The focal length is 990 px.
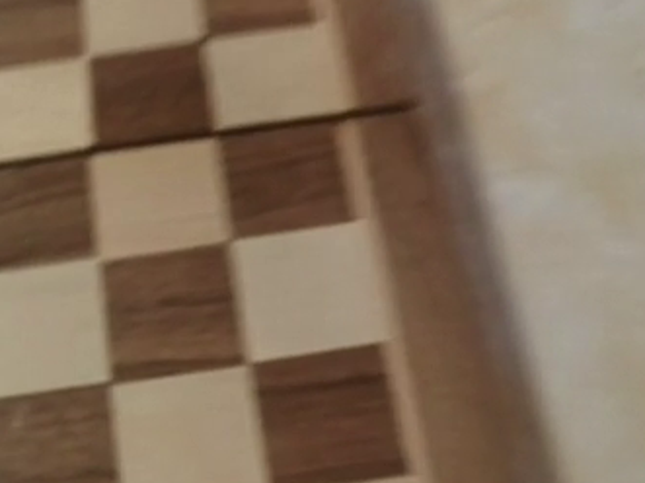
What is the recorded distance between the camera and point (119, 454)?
8.09 inches

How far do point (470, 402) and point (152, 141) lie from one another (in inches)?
3.84

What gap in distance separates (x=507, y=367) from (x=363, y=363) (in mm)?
44

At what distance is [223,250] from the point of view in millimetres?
225

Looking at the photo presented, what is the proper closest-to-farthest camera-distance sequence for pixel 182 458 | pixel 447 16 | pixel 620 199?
pixel 182 458 < pixel 620 199 < pixel 447 16

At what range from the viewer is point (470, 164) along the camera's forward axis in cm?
26.4

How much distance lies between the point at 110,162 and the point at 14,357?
5.2cm

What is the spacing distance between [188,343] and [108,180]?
46mm

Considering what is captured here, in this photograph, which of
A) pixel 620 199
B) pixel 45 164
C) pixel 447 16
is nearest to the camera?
pixel 45 164

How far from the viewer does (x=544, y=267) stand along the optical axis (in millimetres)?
251

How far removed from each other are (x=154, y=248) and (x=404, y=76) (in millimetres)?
76

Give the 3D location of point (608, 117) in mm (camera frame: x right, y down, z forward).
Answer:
(80, -35, 270)

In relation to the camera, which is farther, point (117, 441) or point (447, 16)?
point (447, 16)

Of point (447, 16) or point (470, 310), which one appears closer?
point (470, 310)

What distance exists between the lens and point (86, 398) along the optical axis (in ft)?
0.69

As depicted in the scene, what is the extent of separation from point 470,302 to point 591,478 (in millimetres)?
53

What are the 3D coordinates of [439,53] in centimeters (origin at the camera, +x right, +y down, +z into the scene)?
(3.3, -5.3, 27.9)

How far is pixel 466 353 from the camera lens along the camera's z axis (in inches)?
8.47

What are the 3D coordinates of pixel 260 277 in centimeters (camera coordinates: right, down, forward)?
(-1.4, 0.8, 22.3)

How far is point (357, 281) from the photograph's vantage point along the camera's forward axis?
222 millimetres

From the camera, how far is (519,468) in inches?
8.93

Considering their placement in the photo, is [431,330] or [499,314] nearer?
[431,330]

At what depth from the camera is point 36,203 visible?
0.23m
